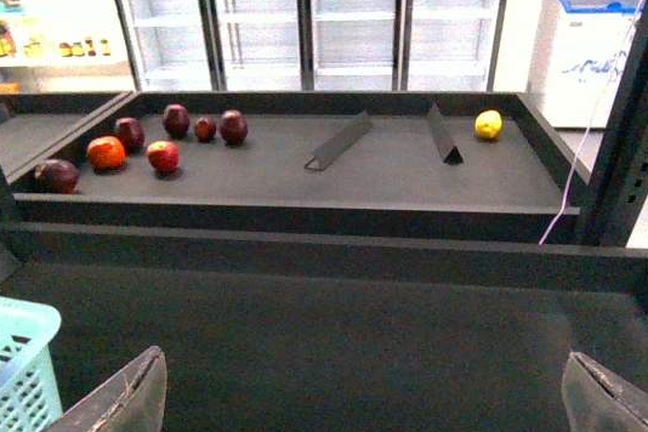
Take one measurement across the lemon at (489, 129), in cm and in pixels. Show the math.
Actual size ≈ 8.1 cm
Opposite edges: (489, 109), (489, 141)
Apparent size = 141 - 109 = 32 px
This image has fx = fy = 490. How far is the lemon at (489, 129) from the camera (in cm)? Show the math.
Depth = focal length × actual size / apparent size = 490 × 8.1 / 32 = 124.0 cm
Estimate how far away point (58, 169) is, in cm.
103.2
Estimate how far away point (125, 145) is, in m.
1.248
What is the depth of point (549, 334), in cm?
67.9
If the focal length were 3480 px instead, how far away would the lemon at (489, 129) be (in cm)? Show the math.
Depth = focal length × actual size / apparent size = 3480 × 8.1 / 32 = 880.9 cm
